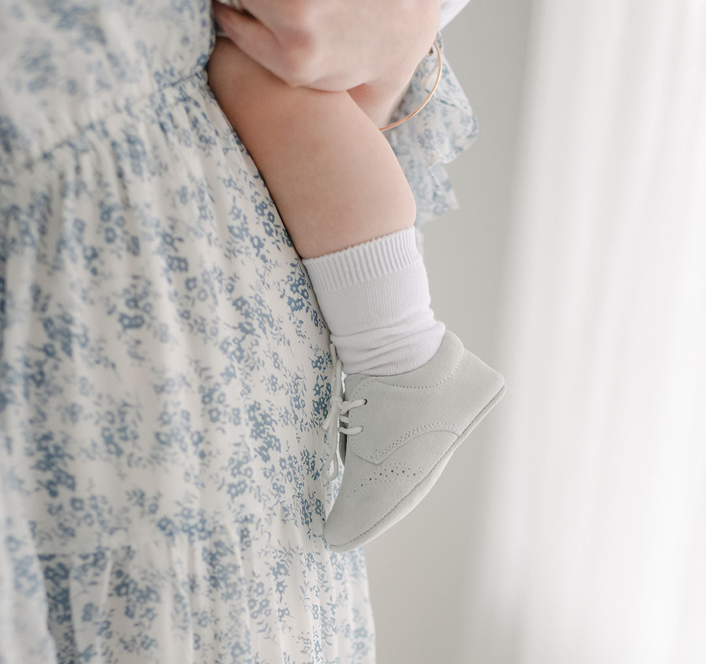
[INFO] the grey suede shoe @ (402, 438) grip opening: 0.067 meters.
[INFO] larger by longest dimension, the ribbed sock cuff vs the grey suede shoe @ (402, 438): The grey suede shoe.
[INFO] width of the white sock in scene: 0.066 meters.
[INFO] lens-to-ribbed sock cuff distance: 0.491 meters.
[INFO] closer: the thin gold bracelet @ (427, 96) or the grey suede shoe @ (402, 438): The grey suede shoe.
